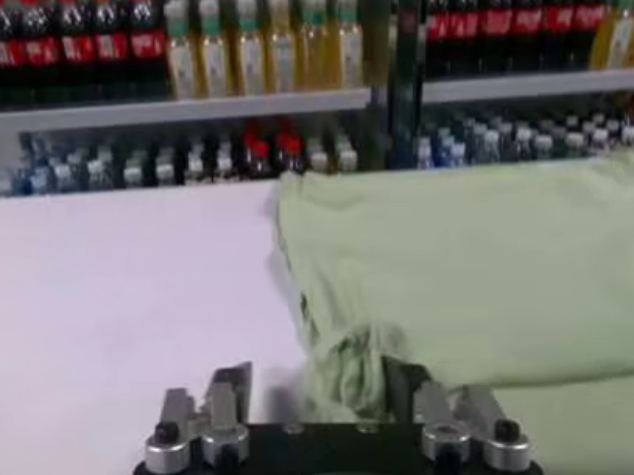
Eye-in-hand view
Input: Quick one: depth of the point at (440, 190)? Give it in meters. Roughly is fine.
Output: 0.44
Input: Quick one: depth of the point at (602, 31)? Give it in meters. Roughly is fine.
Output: 1.20
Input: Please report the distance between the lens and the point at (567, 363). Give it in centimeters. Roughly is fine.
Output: 26
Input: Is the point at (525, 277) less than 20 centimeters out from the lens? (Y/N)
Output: N
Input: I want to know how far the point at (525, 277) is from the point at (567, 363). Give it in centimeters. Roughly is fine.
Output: 8
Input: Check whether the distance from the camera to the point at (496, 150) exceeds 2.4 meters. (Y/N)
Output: N
